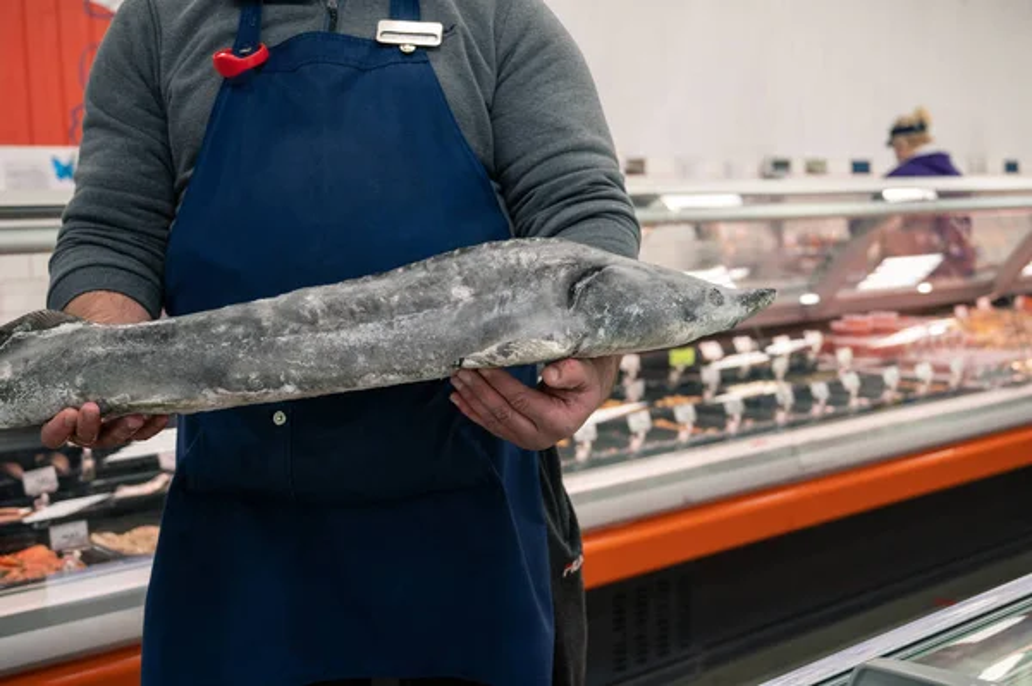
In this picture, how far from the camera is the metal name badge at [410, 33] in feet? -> ~5.7 ft.
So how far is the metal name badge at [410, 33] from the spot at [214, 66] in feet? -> ~0.7 ft.
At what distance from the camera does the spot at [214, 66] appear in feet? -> ~5.6 ft.
